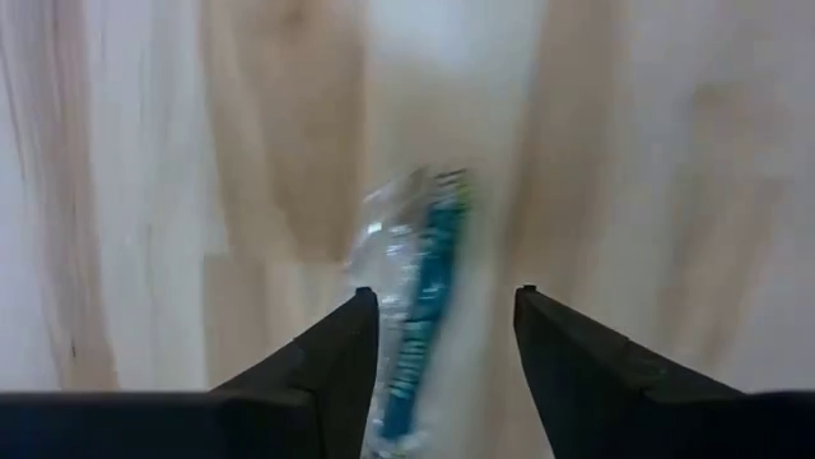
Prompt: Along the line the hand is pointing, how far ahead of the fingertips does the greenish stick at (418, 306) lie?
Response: The axial distance from the jaws to the greenish stick at (418, 306) is 1.8 centimetres.

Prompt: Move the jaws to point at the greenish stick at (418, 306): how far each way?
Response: Depth aside, aligning with the greenish stick at (418, 306) needs a move of 0.8 centimetres left and 1.1 centimetres down.

